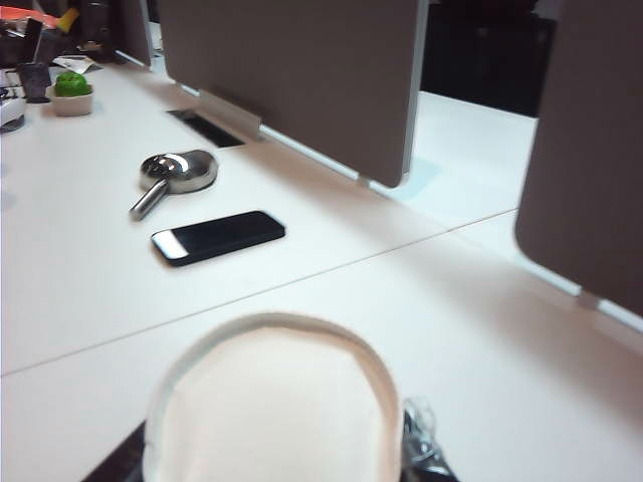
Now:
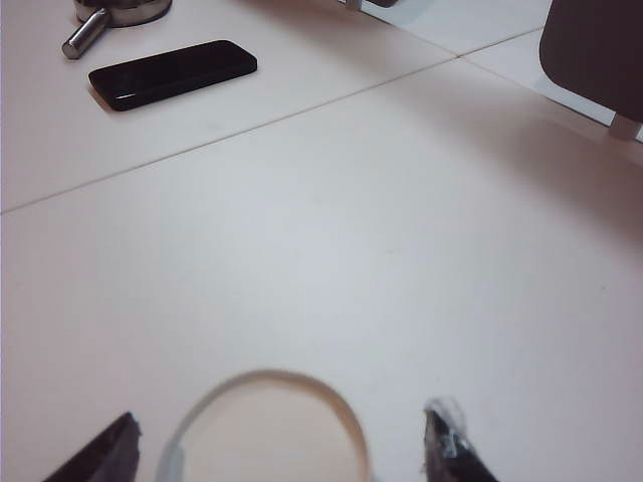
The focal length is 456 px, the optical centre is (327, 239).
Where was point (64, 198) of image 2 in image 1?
[129, 341]
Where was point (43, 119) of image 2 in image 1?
[112, 272]
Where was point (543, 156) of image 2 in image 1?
[521, 320]
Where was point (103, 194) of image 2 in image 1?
[161, 339]
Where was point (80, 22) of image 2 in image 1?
[144, 190]
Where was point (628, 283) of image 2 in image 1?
[594, 435]
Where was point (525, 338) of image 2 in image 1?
out of view
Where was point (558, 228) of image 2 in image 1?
[535, 384]
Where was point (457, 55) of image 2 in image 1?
[448, 230]
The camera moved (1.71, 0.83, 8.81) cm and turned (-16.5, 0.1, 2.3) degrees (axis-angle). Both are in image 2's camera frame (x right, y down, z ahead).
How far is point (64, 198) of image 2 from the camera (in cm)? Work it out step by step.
Same point in image 1: (129, 341)
Lens distortion: small
Without the rotation = (129, 341) rotated by (16.5, -0.1, -2.3) degrees = (134, 216)
Disparity in x = 134 - 64 = 70 px
Pixels from centre = 134 - 327 = -193 px
Depth = (focal length × move right - pixels from centre × move ahead) / disparity = (456 × 1.71 - (-193) × 8.81) / 70 = (779.76 - (-1700.33)) / 70 = 2480.09 / 70 = 35.4 cm
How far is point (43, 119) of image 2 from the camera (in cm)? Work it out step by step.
Same point in image 1: (112, 272)
Lens distortion: small
Without the rotation = (112, 272) rotated by (16.5, -0.1, -2.3) degrees = (106, 148)
Disparity in x = 106 - 43 = 63 px
Pixels from centre = 106 - 327 = -221 px
Depth = (focal length × move right - pixels from centre × move ahead) / disparity = (456 × 1.71 - (-221) × 8.81) / 63 = (779.76 - (-1947.01)) / 63 = 2726.77 / 63 = 43.3 cm
